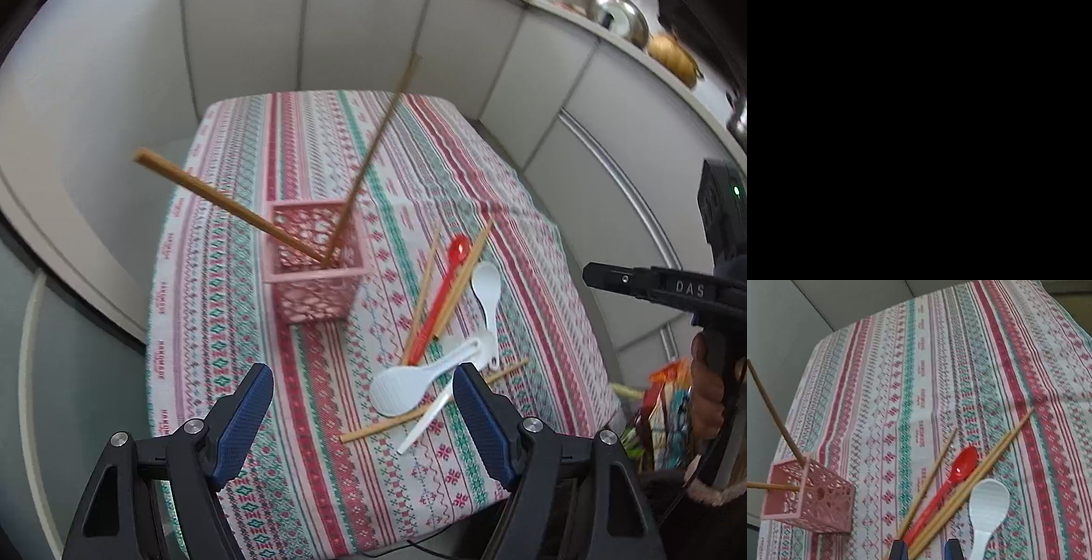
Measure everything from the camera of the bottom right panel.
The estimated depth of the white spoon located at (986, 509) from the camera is 0.263 metres.
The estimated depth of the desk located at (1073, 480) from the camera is 0.246 metres.
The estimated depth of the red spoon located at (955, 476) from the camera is 0.296 metres.
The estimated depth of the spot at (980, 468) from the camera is 0.291 metres.
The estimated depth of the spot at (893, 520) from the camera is 0.299 metres.
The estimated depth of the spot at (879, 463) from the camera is 0.354 metres.
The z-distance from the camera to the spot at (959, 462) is 0.304 metres.
